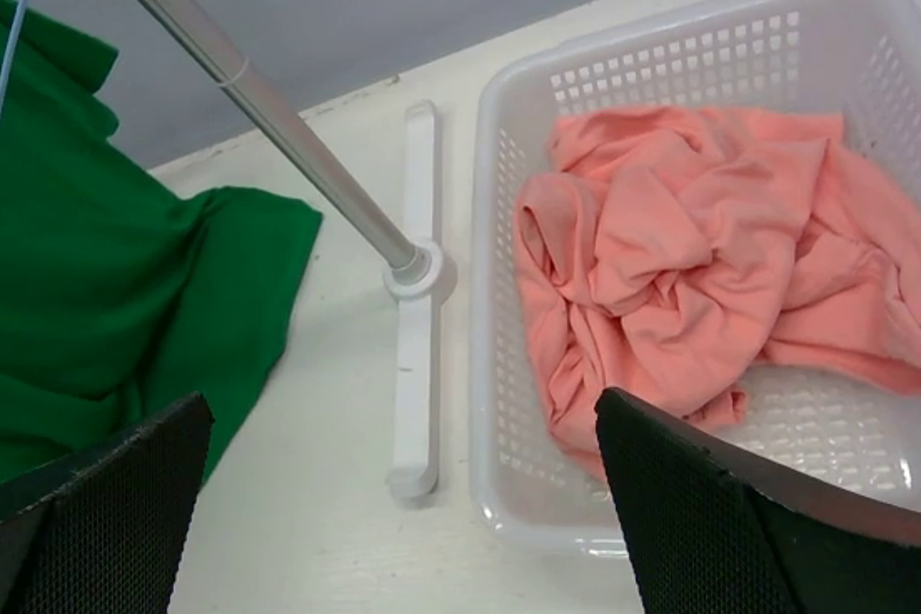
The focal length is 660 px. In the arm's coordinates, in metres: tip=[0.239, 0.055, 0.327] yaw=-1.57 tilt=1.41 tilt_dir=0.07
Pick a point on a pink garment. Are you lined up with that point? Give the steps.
Pink garment: at (693, 246)
Going straight down, the gripper lands at: (593, 549)
Offset right in the picture ≈ 0.078 m
Offset up in the picture ≈ 0.164 m
Picture right, in the arm's axes = (cos(yaw), sin(yaw)) = (cos(-1.57), sin(-1.57)) = (0.001, -1.000)
Picture up, in the arm's axes = (-sin(yaw), cos(yaw)) = (1.000, 0.001)
Move = offset right × picture right + offset up × picture up = 0.078 × (0.001, -1.000) + 0.164 × (1.000, 0.001) = (0.164, -0.078) m
Goal = tip + move = (0.239, 0.055) + (0.164, -0.078) = (0.403, -0.023) m
Length of the move = √(0.164² + (-0.078)²) = 0.182 m
Lined up (within 0.02 m)? 0.182 ≥ 0.02, so no
